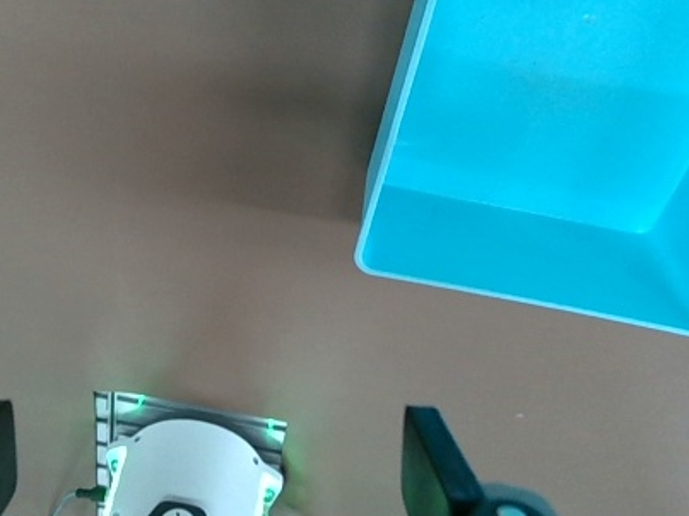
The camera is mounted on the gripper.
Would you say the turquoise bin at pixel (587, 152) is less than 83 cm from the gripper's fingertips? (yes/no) Yes
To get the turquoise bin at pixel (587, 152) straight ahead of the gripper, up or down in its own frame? Up
